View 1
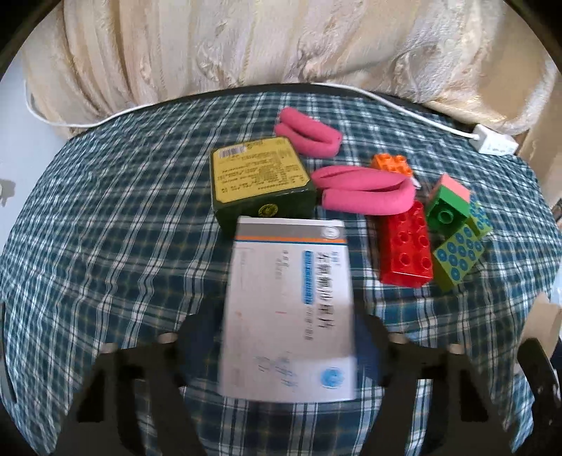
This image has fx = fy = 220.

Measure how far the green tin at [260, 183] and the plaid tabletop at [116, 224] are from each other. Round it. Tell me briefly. Somewhere around 0.15 m.
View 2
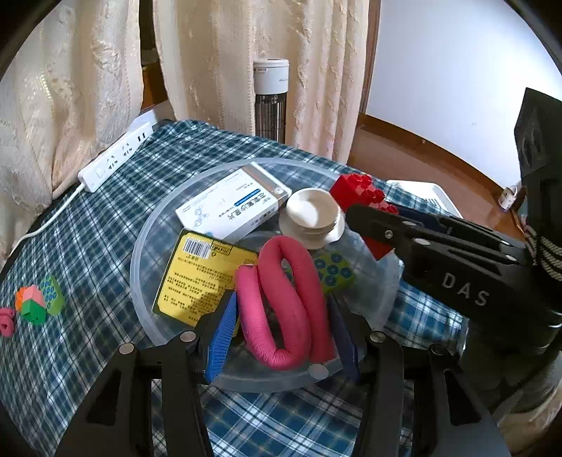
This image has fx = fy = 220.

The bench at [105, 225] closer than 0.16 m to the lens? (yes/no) No.
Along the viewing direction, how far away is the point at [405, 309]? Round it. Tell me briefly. 0.16 m or so.
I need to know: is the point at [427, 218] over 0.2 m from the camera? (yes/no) No.
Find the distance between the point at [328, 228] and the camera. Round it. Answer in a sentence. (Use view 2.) The depth is 0.19 m.
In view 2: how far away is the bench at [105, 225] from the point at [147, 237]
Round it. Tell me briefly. Looks like 0.12 m.
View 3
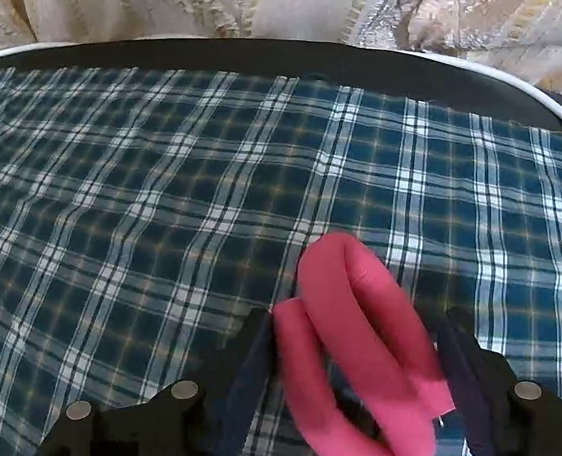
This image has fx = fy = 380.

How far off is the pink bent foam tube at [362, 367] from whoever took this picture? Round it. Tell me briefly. 0.10 m or so.
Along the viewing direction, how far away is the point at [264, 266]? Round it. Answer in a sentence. That's 0.14 m.
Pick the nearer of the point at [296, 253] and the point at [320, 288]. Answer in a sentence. I'd say the point at [320, 288].
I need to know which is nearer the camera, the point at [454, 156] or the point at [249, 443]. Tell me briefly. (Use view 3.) The point at [249, 443].
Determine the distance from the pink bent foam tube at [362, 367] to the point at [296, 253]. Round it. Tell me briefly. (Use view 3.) Around 0.06 m, point to point.
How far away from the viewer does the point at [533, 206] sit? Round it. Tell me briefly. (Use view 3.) Maybe 0.15 m.
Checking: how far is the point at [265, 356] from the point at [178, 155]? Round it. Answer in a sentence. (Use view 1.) I get 0.21 m.
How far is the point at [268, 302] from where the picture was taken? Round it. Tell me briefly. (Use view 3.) 0.13 m from the camera.
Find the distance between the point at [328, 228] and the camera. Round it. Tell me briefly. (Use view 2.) Looks like 0.19 m.
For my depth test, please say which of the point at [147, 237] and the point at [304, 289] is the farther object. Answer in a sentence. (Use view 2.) The point at [147, 237] is the farther one.
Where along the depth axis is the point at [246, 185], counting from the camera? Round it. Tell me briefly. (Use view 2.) 0.21 m from the camera.
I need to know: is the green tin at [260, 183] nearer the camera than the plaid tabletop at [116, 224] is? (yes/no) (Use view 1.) Yes.
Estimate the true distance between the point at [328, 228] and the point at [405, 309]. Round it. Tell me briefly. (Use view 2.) Just about 0.10 m.
